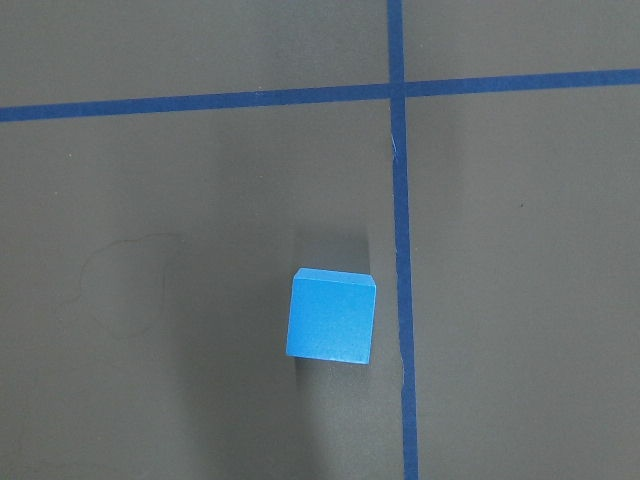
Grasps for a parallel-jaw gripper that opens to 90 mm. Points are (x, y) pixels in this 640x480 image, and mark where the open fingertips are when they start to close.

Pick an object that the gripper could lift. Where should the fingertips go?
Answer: [[277, 304], [385, 314]]

